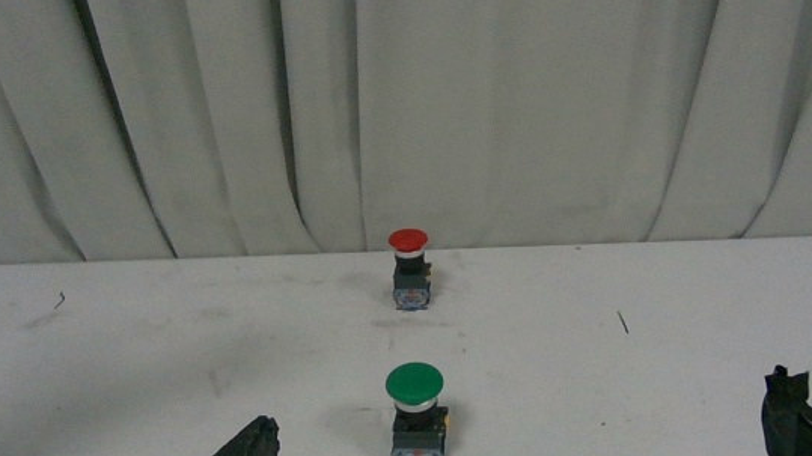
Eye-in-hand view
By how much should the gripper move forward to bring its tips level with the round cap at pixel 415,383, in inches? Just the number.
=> 9.3
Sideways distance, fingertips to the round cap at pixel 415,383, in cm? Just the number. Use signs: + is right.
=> -3.3
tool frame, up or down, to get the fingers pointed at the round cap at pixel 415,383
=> down
